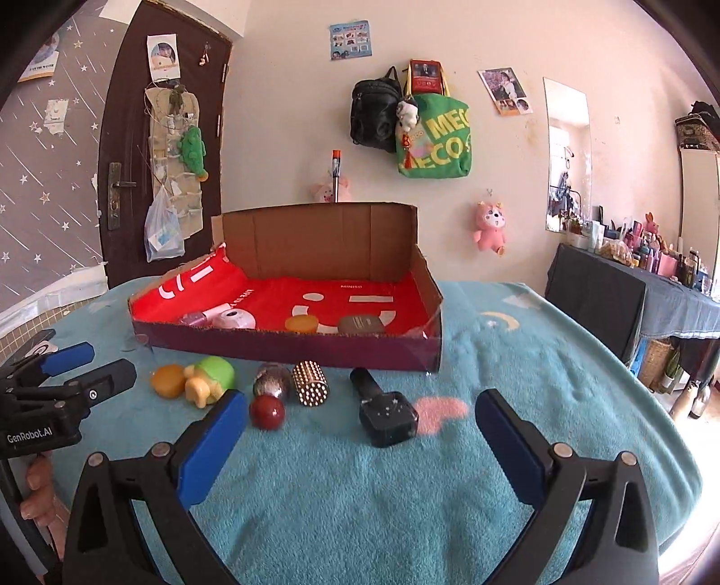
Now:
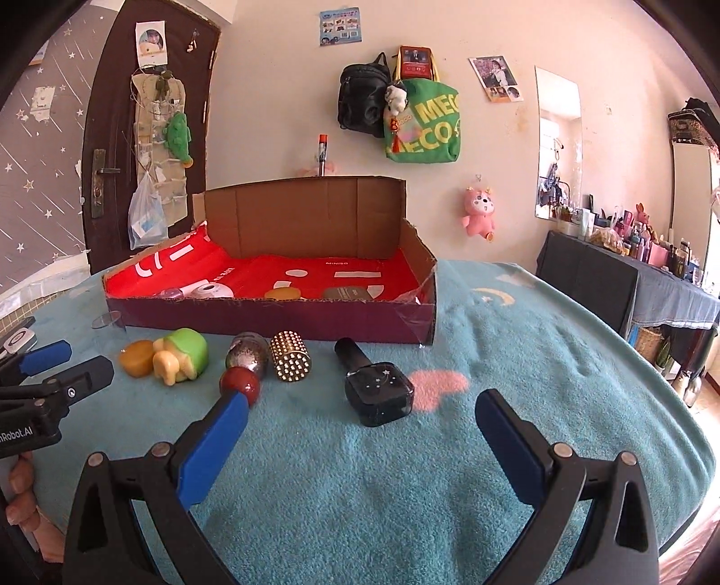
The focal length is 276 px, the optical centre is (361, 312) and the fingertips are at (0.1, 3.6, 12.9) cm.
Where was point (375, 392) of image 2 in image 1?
[385, 418]
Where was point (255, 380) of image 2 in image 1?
[280, 406]
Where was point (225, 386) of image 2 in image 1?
[254, 413]
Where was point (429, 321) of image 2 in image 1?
[435, 352]
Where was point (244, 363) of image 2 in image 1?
[270, 391]
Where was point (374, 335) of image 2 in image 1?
[385, 364]
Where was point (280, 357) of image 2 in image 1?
[302, 386]
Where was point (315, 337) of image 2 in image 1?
[331, 364]
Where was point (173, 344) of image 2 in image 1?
[204, 372]
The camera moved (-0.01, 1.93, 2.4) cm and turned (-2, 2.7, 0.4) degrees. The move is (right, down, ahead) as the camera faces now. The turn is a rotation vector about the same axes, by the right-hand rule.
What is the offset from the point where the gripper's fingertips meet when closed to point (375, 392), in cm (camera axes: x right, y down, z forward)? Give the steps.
Match in image 1: (385, 418)
Lens distortion: too large to triangulate
Estimated depth ≈ 14.8 cm
Right of the camera = (x - centre x) · depth / focal length = (375 - 361) · 14.8 / 276 = 0.8 cm
Down from the camera = (y - centre y) · depth / focal length = (392 - 312) · 14.8 / 276 = 4.3 cm
From the fingertips = (right, down, depth) - fingertips = (0.8, 4.3, 14.8) - (0.1, 3.6, 12.9) = (0.7, 0.7, 1.9) cm
Would the fingertips close on that exact spot? no
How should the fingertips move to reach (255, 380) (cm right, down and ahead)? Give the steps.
Match in image 1: (280, 406)
Lens distortion: too large to triangulate
Estimated depth ≈ 15.8 cm
Right of the camera ≈ -6.5 cm
Down from the camera ≈ 4.2 cm
From the fingertips = (right, down, depth) - fingertips = (-6.5, 4.2, 15.8) - (0.1, 3.6, 12.9) = (-6.6, 0.6, 2.9) cm
Would the fingertips close on that exact spot? no
